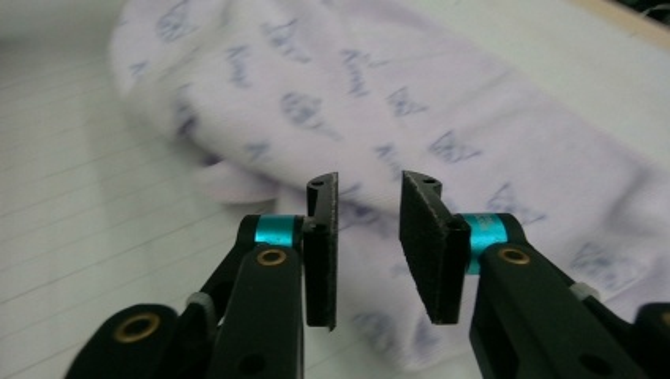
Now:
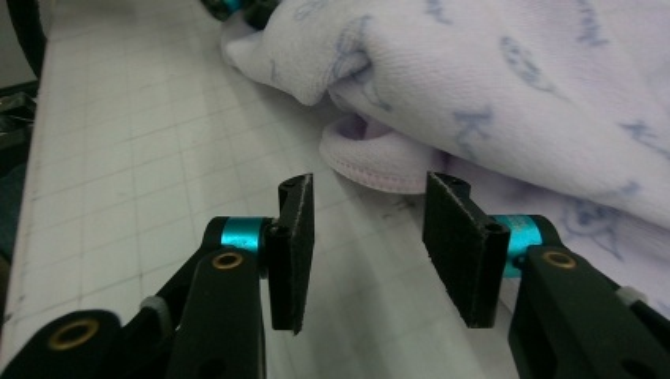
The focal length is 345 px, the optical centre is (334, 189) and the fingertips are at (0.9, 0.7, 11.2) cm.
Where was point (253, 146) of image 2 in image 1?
[150, 175]
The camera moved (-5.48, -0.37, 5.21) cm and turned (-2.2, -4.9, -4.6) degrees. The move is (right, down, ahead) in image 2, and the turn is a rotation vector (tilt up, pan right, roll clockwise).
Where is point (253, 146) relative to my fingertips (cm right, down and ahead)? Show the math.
In image 1: (150, 175)
Lens distortion: small
With the camera's turn undone = (150, 175) rotated by (2.2, 4.9, 4.6) degrees = (188, 150)
Disparity in x = 188 - 253 = -65 px
Pixels from centre = 188 - 334 = -146 px
Depth = (focal length * move right - pixels from centre * move ahead) / disparity = (345 * (-5.48) - (-146) * 5.21) / (-65) = (-1890.6 - (-760.66)) / (-65) = -1129.94 / (-65) = 17.4 cm
Right of the camera = (x - centre x) * depth / focal length = (253 - 334) * 17.4 / 345 = -4.1 cm
Down from the camera = (y - centre y) * depth / focal length = (146 - 189) * 17.4 / 345 = -2.2 cm
Offset = (right, down, depth) - fingertips = (-4.1, -2.2, 17.4) - (0.9, 0.7, 11.2) = (-5.0, -2.9, 6.2) cm
Is that point where the fingertips would close? no
